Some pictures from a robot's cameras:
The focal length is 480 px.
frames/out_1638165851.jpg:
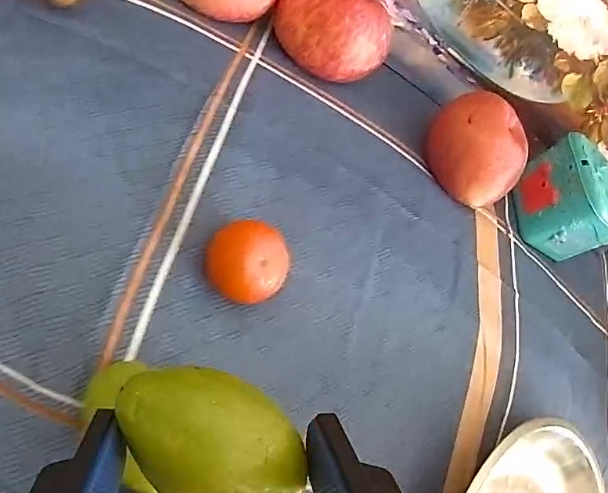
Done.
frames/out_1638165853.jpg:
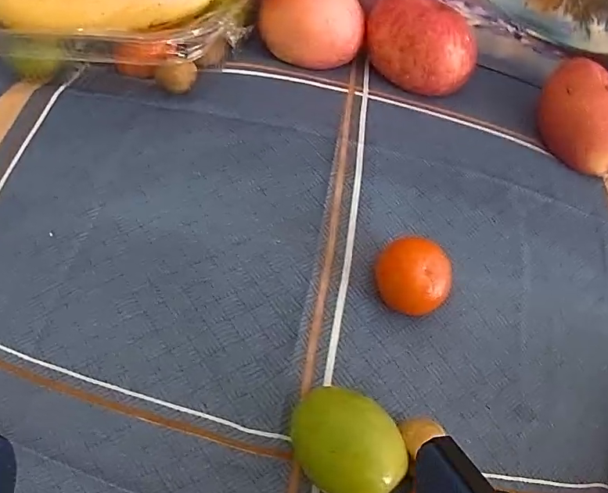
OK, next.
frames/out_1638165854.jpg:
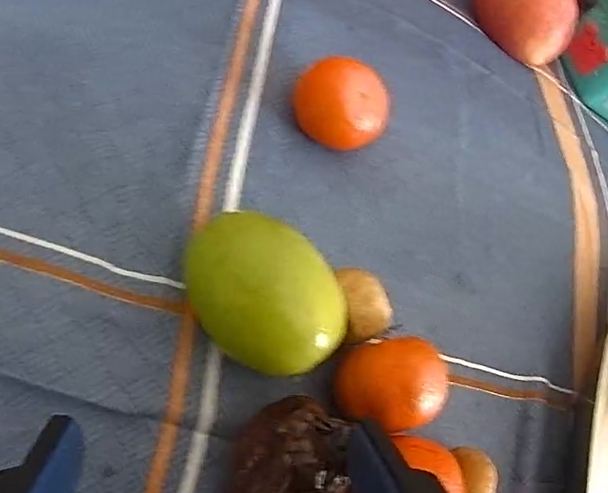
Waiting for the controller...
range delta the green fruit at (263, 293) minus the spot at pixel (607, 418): -100 mm
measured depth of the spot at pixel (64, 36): 152 mm
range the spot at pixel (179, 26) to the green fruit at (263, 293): 121 mm
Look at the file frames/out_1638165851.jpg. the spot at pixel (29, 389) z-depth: 151 mm
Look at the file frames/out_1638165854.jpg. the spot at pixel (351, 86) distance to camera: 165 mm
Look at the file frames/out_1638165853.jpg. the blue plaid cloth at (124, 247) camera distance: 221 mm
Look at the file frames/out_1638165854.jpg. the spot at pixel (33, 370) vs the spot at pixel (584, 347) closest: The spot at pixel (33, 370)
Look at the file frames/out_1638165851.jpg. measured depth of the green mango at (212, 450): 93 mm
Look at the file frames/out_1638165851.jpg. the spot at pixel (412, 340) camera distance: 255 mm
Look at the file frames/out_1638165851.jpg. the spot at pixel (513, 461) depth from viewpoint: 266 mm
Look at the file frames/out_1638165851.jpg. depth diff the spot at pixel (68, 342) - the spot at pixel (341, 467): 75 mm
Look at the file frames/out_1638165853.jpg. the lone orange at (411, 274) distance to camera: 206 mm
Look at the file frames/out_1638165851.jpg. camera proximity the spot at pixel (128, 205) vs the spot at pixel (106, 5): The spot at pixel (128, 205)
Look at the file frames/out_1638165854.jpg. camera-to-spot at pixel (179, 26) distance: 174 mm
